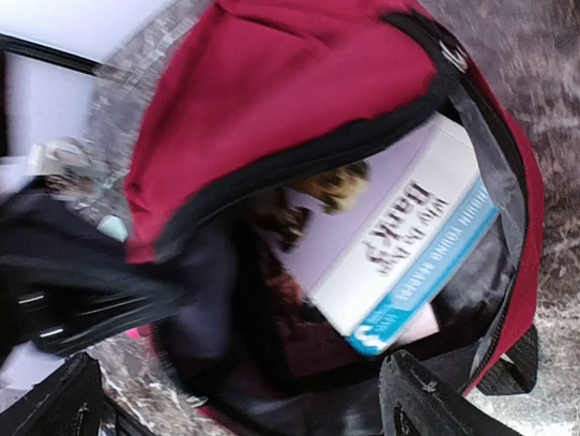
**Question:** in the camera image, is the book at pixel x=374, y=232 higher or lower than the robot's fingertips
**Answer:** higher

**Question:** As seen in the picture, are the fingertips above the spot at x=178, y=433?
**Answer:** yep

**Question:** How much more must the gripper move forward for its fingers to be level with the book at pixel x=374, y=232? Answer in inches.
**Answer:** approximately 4.9 inches

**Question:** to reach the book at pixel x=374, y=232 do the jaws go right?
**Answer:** yep

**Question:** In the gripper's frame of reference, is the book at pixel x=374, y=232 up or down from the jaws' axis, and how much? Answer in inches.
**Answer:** 1.2 inches down

